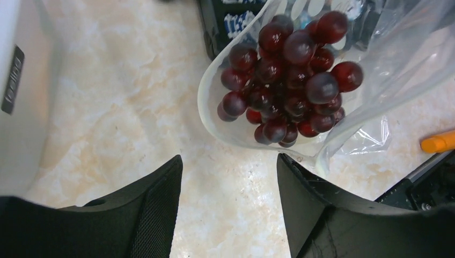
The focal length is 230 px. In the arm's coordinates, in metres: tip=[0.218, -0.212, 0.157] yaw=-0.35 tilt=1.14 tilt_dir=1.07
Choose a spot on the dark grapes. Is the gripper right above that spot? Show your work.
Dark grapes: at (290, 75)
Spot straight below the gripper: (194, 172)
Gap right in the image: about 0.034 m
Gap up in the image: about 0.055 m
Image right, in the arm's axes = (cos(yaw), sin(yaw)) = (cos(-0.35), sin(-0.35)) = (0.939, -0.343)
Image up, in the arm's axes = (-sin(yaw), cos(yaw)) = (0.343, 0.939)
Move = gap right * image right + gap up * image up = 0.034 * (0.939, -0.343) + 0.055 * (0.343, 0.939) = (0.051, 0.040) m
New position = tip + move = (0.218, -0.212) + (0.051, 0.040) = (0.269, -0.172) m
Length of the move = sqrt(0.051^2 + 0.040^2) = 0.065 m
Lined up (within 0.02 m)? 0.065 >= 0.02, so no
